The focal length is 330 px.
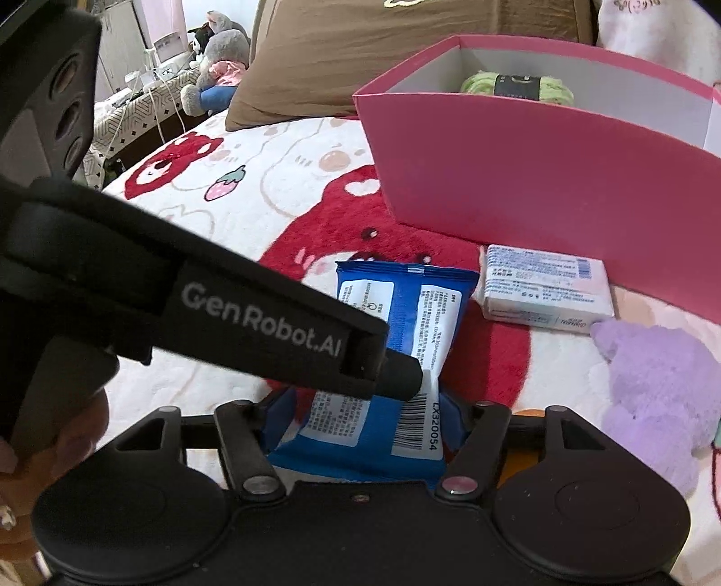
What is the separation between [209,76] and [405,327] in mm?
1199

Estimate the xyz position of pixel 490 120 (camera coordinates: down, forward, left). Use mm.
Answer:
(-99, 143, -68)

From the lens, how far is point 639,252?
14.4 centimetres

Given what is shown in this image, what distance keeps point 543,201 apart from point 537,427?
0.465 feet

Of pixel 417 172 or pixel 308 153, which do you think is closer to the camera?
pixel 417 172

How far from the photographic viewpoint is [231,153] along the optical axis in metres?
0.480

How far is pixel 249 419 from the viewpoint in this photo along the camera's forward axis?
0.085 metres

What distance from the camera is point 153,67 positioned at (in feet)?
3.098

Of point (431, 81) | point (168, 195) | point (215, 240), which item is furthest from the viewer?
point (168, 195)

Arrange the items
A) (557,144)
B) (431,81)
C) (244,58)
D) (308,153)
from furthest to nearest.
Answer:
(244,58) → (308,153) → (431,81) → (557,144)

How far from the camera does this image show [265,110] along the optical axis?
49.0cm

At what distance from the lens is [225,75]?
86.2 cm

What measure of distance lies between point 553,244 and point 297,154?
1.107 ft

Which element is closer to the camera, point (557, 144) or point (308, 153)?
point (557, 144)

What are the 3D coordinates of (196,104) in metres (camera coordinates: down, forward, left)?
(-0.695, 0.869, 0.545)

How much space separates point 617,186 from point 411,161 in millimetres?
126

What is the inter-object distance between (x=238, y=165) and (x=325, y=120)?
0.469ft

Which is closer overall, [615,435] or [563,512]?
[563,512]

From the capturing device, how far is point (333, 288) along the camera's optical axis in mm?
228

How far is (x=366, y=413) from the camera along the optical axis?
0.121m

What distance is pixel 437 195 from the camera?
0.693 ft

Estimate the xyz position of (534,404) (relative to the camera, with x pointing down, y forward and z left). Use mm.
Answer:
(46, 149, -88)

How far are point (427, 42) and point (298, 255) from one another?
1.014ft
